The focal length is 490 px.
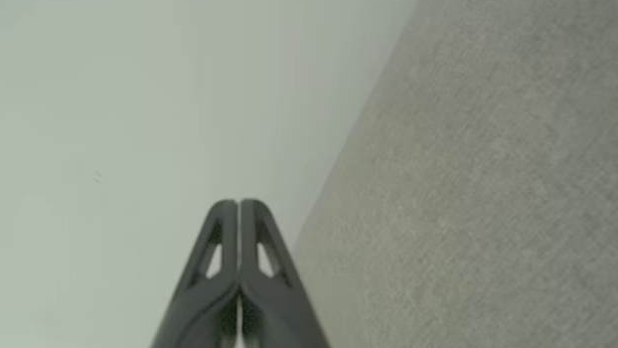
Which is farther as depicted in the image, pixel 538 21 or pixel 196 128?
pixel 196 128

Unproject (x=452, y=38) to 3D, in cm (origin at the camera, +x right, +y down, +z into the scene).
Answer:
(8.4, -8.1, 30.6)

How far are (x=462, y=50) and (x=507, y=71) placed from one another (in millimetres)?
49

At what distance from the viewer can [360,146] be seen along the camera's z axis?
401mm

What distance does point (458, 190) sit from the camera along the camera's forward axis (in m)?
0.259

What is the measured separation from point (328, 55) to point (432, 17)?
303mm

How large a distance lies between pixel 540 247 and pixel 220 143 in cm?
53.2

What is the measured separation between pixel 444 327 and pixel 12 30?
0.598 m

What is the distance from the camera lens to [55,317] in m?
0.842

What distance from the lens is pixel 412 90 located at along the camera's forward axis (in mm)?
336

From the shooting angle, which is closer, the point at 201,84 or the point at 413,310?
the point at 413,310

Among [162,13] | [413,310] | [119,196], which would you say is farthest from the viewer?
[119,196]

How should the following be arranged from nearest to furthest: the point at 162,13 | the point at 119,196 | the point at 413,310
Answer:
the point at 413,310
the point at 162,13
the point at 119,196

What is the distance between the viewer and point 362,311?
0.316 meters

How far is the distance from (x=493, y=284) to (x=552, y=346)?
3.7cm

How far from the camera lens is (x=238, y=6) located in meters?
0.588

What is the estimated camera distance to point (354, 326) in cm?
31.8

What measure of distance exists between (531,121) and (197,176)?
0.551 m

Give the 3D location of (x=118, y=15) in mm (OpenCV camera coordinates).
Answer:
(-234, -197, 572)

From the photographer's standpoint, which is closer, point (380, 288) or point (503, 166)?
point (503, 166)

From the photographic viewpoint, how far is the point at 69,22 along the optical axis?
1.866ft

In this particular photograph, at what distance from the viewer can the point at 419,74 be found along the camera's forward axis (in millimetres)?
336

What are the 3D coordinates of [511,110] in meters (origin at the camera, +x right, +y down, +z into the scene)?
(0.091, -0.029, 0.239)
